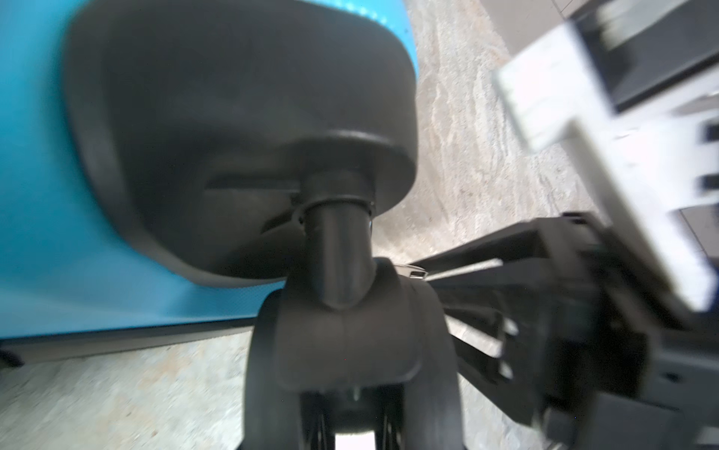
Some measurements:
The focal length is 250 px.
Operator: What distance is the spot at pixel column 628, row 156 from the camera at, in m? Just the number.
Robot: 0.078
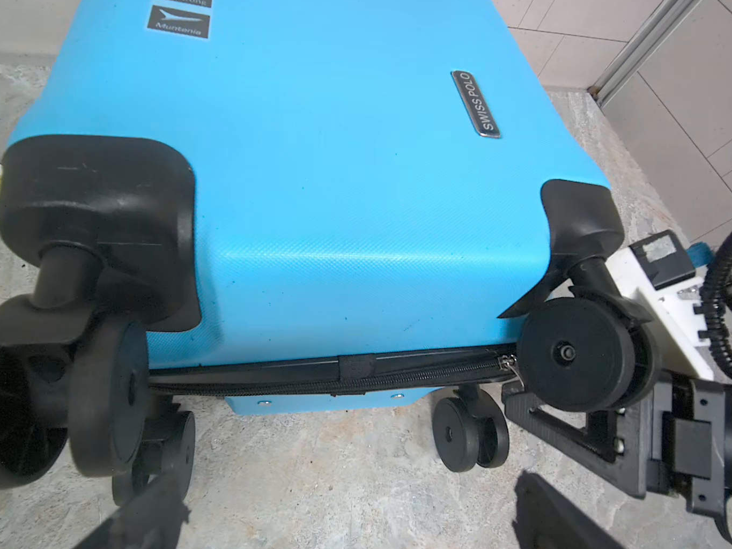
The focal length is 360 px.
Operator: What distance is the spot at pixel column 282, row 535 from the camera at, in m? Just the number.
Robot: 0.273
